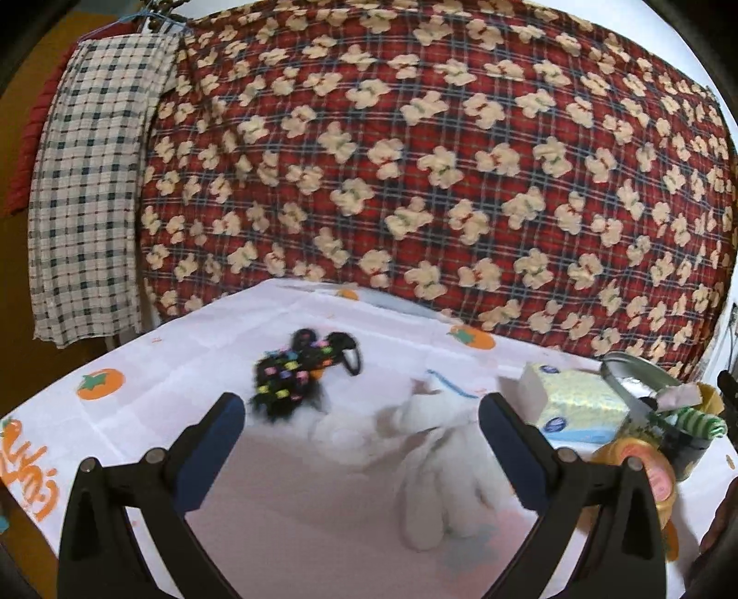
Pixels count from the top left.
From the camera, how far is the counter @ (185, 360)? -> roughly 27.8 cm
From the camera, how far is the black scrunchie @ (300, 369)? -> roughly 24.3 cm
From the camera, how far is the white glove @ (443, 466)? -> roughly 18.9 cm
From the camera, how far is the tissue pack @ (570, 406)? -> roughly 21.7 cm
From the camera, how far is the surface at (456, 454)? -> roughly 19.5 cm
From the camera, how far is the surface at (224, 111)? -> roughly 46.2 cm
